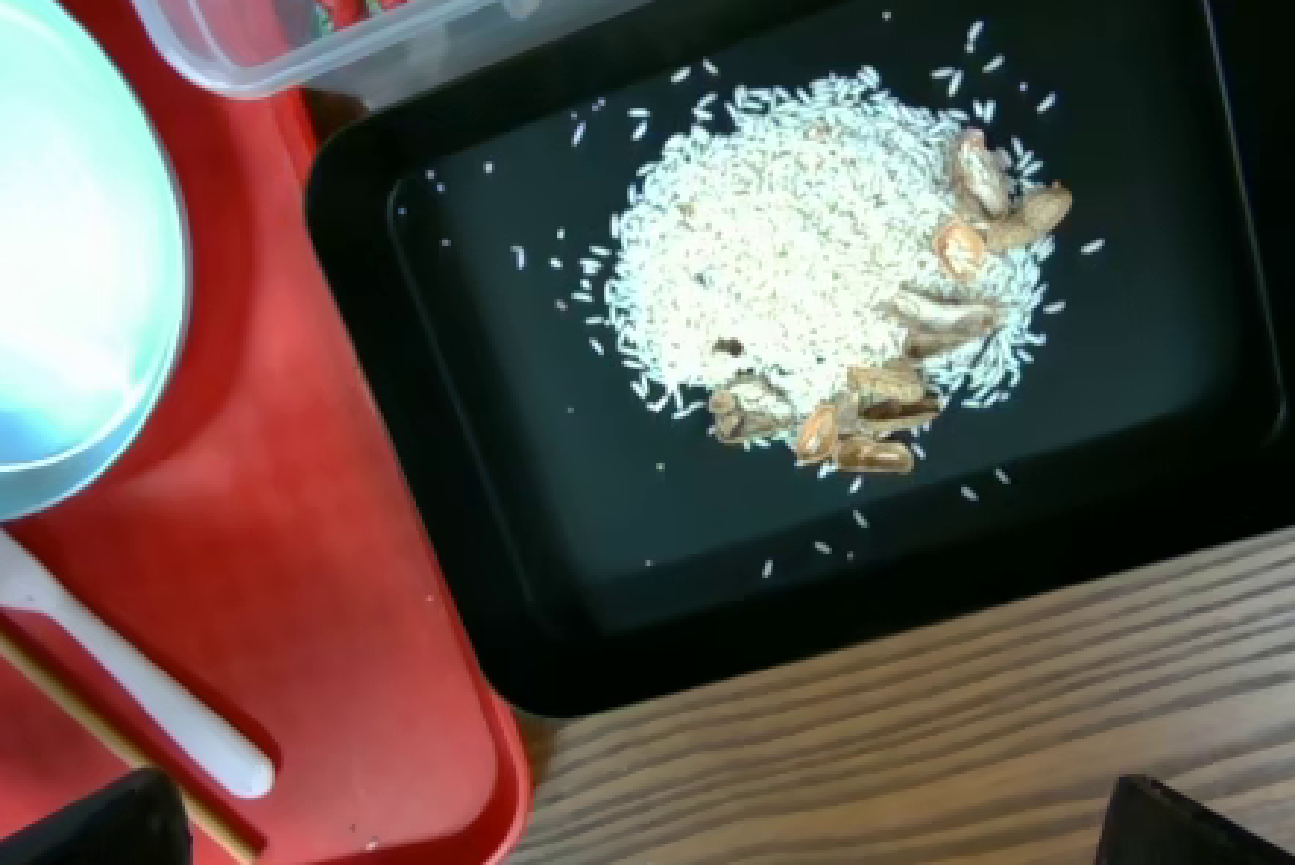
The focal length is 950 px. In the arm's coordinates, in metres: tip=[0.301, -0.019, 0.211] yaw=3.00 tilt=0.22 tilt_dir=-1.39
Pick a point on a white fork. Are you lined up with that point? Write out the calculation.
White fork: at (1, 570)
Going straight down, the gripper lands at: (694, 433)
Error right in the picture ≈ -0.248 m
Error up in the picture ≈ -0.055 m
Picture right, in the arm's axes = (cos(yaw), sin(yaw)) = (cos(3.00), sin(3.00)) = (-0.990, 0.141)
Picture up, in the arm's axes = (-sin(yaw), cos(yaw)) = (-0.141, -0.990)
Move = error right · picture right + error up · picture up = -0.248 · (-0.990, 0.141) + (-0.055) · (-0.141, -0.990) = (0.253, 0.019) m
Goal = tip + move = (0.301, -0.019) + (0.253, 0.019) = (0.554, 0.000) m
Distance to move = √(0.253² + 0.019²) = 0.254 m
Lined up (within 0.02 m)? 0.254 ≥ 0.02, so no
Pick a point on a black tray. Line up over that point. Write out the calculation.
Black tray: at (1208, 417)
Going straight down, the gripper lands at: (694, 433)
Error right in the picture ≈ 0.157 m
Error up in the picture ≈ 0.008 m
Picture right, in the arm's axes = (cos(yaw), sin(yaw)) = (cos(3.00), sin(3.00)) = (-0.990, 0.141)
Picture up, in the arm's axes = (-sin(yaw), cos(yaw)) = (-0.141, -0.990)
Move = error right · picture right + error up · picture up = 0.157 · (-0.990, 0.141) + 0.008 · (-0.141, -0.990) = (-0.157, 0.014) m
Goal = tip + move = (0.301, -0.019) + (-0.157, 0.014) = (0.144, -0.005) m
Distance to move = √((-0.157)² + 0.014²) = 0.158 m
Lined up before the move (within 0.02 m)? 0.158 ≥ 0.02, so no
